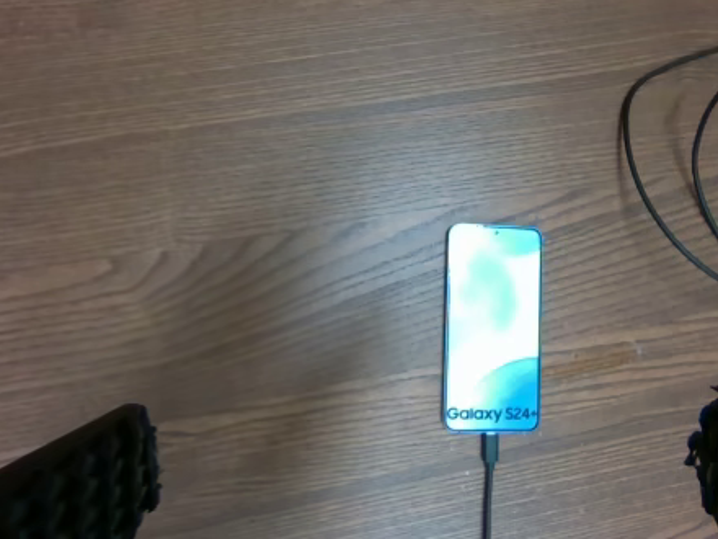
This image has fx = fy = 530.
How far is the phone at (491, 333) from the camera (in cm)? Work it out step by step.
Actual size ~ 15.7 cm
Edge pixels: (490, 430), (493, 226)
Size in the image = sqrt((493 - 490)**2 + (430 - 226)**2) = 204 px
Depth = focal length * actual size / size in the image = 530 * 15.7 / 204 = 40.8 cm
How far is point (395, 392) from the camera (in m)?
0.405
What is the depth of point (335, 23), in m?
0.423
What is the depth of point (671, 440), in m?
0.433
